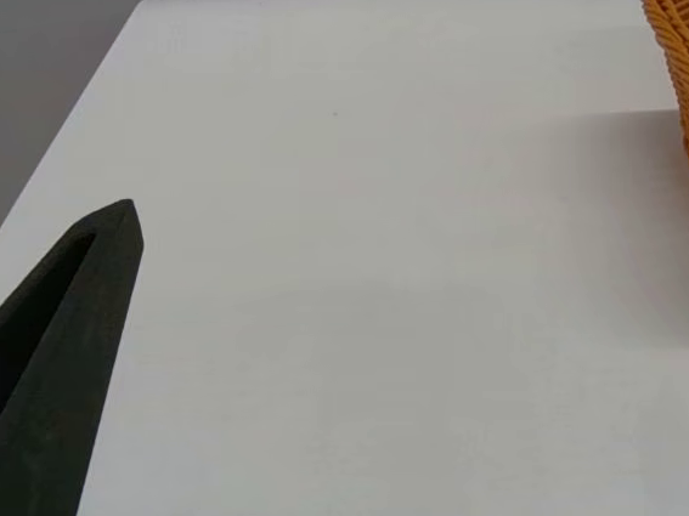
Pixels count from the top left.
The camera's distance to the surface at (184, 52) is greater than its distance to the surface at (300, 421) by 0.282 m.
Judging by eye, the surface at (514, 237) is 0.425 m from the camera.
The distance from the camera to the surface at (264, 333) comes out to 0.389 m.
